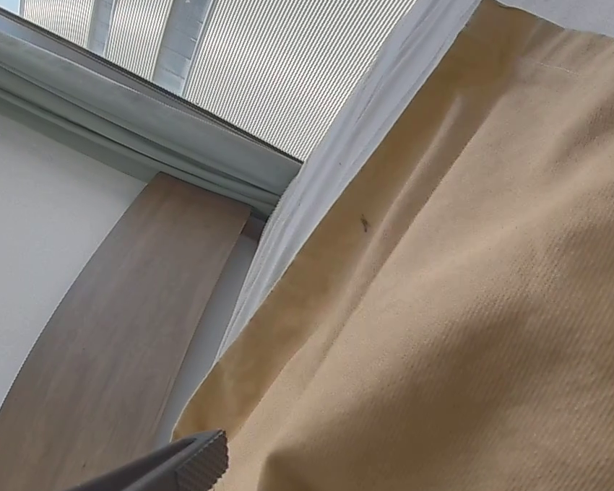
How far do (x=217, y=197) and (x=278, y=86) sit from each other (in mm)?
475

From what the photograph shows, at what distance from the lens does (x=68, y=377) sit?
89.1 centimetres

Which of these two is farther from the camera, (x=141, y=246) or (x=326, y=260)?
(x=141, y=246)

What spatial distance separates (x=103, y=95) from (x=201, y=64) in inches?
13.84

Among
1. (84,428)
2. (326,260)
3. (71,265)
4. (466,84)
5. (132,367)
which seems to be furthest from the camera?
(71,265)

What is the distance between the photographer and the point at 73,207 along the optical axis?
125.9cm

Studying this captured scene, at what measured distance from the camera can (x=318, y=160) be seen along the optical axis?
88.7cm

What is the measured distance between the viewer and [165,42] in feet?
3.925

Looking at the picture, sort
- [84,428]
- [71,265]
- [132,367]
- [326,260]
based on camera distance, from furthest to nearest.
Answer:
[71,265] → [132,367] → [84,428] → [326,260]

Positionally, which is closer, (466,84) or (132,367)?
(466,84)

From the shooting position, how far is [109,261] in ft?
3.713

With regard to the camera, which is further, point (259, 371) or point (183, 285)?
point (183, 285)

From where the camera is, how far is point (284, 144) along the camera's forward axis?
4.394 feet

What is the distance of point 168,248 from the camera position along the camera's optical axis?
1232 millimetres

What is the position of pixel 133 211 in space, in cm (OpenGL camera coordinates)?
(-60.0, 11.3, -127.4)

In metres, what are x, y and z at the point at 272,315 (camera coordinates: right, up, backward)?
(-0.022, -0.044, -0.239)

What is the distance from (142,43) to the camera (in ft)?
3.995

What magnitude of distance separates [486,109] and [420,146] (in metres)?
0.036

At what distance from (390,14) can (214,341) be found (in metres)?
1.079

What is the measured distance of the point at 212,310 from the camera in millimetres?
1157

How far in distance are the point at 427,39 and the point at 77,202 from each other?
130.4 centimetres

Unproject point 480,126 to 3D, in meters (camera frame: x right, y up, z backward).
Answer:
(0.068, 0.049, -0.136)

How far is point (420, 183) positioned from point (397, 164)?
0.024 meters
